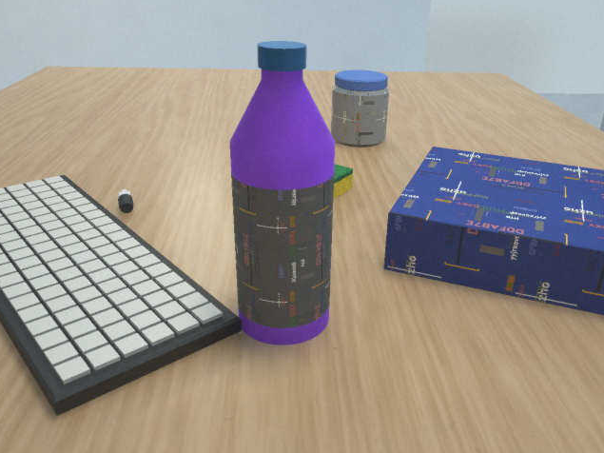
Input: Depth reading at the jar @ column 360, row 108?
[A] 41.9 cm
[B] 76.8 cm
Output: [B]
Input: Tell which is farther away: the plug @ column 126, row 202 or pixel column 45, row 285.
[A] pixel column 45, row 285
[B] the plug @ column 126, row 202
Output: [B]
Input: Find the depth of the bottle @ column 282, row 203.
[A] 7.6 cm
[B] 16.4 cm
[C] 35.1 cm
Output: [C]
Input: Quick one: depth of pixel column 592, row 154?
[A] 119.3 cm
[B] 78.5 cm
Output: [B]
